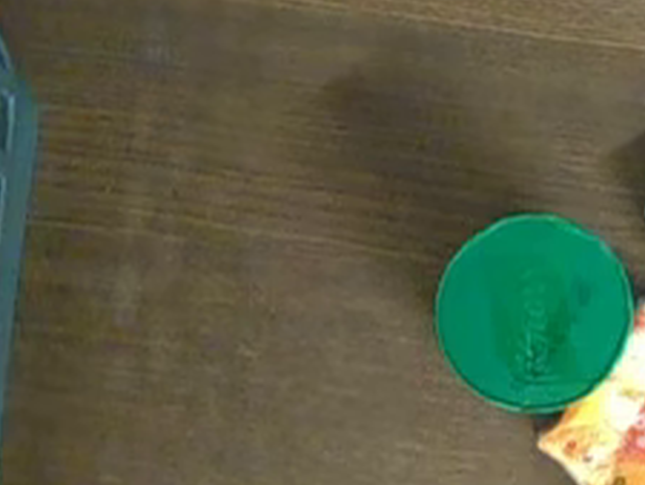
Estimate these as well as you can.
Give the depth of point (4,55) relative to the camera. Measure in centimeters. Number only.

39.8

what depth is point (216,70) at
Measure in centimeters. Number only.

41.9

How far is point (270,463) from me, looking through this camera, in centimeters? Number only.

39.7

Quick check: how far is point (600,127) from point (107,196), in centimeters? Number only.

21.3

